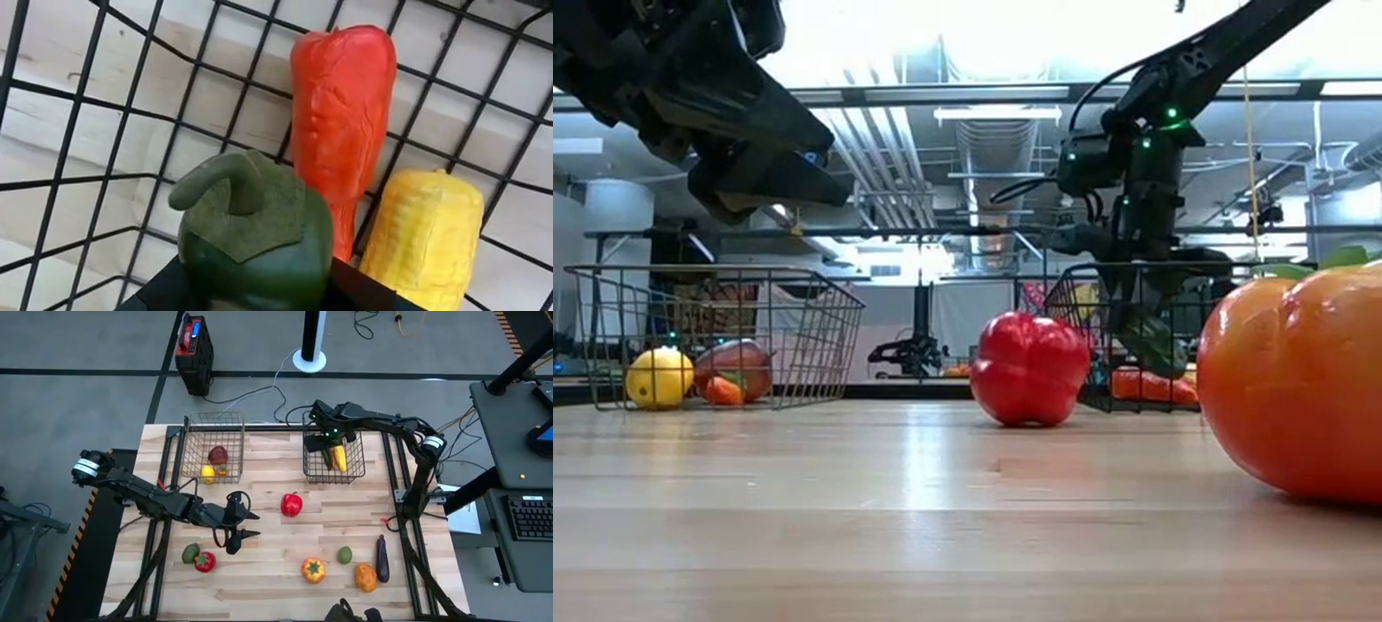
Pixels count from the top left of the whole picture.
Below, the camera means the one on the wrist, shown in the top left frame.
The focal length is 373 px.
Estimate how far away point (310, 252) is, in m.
0.081
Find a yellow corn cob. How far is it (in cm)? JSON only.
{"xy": [423, 240], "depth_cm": 14.4}
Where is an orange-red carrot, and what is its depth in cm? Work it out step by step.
Pixel: (342, 103)
Edges: (291, 144), (383, 144)
Apparent size = 383 - 291 = 92 px
Actual size ≈ 3.6 cm
Distance from the camera = focal length · actual size / apparent size = 373 · 3.6 / 92 = 14.6 cm
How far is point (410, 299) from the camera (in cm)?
14.9
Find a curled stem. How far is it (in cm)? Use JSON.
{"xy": [240, 178], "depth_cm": 8.2}
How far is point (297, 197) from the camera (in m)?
0.085
